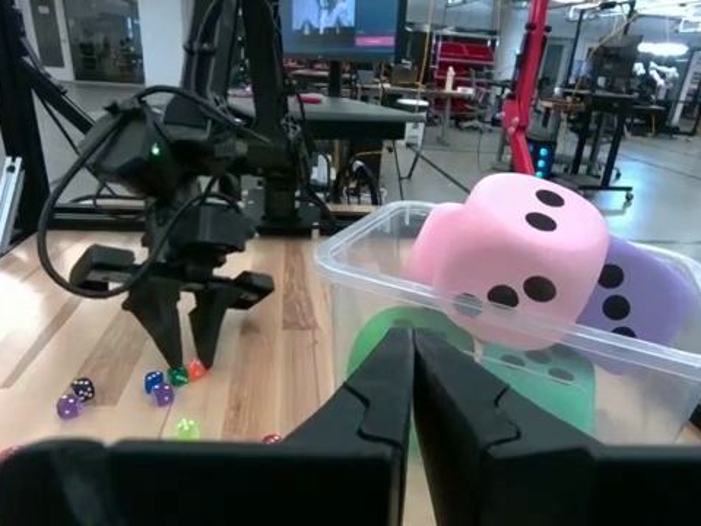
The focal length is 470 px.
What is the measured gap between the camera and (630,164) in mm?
5128

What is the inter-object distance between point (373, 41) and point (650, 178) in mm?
5082

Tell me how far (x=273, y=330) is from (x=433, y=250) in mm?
247

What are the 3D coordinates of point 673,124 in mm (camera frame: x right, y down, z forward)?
(3665, -1563, 5231)

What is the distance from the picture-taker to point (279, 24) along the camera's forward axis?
61.4 cm

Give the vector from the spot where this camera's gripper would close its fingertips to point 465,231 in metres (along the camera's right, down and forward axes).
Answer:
(0.049, -0.036, 0.153)

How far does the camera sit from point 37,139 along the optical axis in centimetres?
68.6

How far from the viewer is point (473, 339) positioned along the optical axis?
28.5cm

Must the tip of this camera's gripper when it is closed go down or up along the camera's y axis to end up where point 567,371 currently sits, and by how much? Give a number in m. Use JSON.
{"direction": "down", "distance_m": 0.043}

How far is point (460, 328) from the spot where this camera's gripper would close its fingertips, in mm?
183

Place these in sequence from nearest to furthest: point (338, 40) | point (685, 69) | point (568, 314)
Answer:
point (568, 314) → point (338, 40) → point (685, 69)

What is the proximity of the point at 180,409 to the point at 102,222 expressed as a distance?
0.455 metres

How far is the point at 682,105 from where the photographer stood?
5097 mm

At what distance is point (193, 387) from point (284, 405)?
0.267 feet

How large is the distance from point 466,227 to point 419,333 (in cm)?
17.1

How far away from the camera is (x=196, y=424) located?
373mm

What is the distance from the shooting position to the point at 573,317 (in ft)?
0.838

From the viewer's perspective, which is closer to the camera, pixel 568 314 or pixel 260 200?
pixel 568 314

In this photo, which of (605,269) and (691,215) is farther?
(691,215)

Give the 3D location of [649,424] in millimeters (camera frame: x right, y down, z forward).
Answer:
(170, 92, 262)

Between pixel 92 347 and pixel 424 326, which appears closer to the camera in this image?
pixel 424 326

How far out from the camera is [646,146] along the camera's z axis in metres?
5.546

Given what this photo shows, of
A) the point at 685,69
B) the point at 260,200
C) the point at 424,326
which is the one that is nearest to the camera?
the point at 424,326

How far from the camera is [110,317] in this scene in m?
0.509

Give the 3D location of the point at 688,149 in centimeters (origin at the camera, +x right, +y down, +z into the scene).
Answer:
(397.9, -133.1, 542.5)

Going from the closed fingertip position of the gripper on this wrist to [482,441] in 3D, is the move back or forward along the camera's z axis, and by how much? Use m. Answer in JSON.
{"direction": "back", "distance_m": 0.050}

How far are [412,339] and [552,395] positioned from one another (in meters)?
0.218
